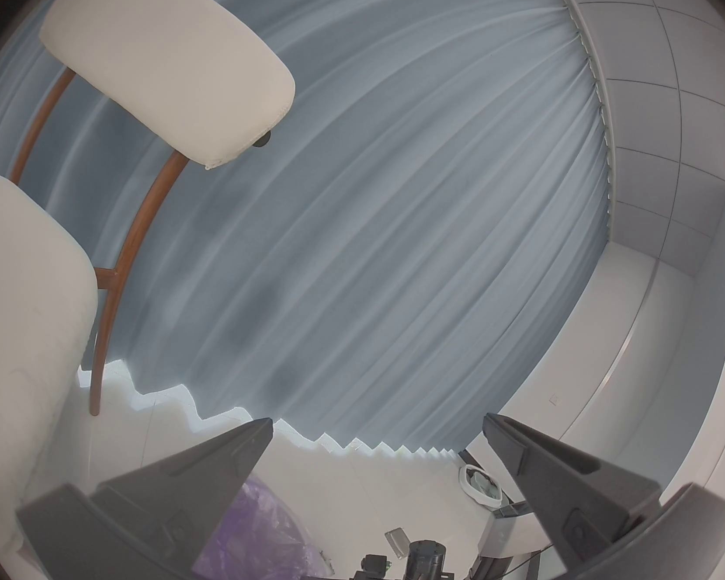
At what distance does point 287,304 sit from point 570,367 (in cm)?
221.8

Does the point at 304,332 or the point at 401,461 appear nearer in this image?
the point at 304,332

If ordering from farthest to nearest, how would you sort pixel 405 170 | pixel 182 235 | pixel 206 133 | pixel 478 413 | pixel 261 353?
pixel 478 413, pixel 261 353, pixel 405 170, pixel 182 235, pixel 206 133

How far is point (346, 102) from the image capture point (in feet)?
1.294

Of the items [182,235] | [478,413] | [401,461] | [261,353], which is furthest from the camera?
[478,413]

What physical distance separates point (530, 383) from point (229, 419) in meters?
2.161

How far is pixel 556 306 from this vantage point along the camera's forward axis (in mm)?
1298

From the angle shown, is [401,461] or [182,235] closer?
[182,235]

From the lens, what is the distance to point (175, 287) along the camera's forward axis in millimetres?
394

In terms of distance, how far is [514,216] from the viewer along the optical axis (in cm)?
75.7

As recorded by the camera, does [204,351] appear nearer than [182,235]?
No

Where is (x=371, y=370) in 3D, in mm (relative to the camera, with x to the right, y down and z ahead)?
(29, 277, 750)

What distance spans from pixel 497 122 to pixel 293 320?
3.178 ft

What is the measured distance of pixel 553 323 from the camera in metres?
1.400

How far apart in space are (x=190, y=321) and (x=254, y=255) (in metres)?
0.221

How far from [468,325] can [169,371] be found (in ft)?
3.450

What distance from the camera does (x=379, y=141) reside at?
20.68 inches

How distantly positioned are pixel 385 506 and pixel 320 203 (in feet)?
3.668

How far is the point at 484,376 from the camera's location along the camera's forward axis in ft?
3.708

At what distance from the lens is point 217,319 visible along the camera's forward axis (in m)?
0.536

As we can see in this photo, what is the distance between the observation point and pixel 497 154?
62.9 cm

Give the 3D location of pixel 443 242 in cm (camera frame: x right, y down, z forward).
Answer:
(25.7, -15.4, 69.1)

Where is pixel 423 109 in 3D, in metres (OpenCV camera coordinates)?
(0.159, -0.496, 0.515)
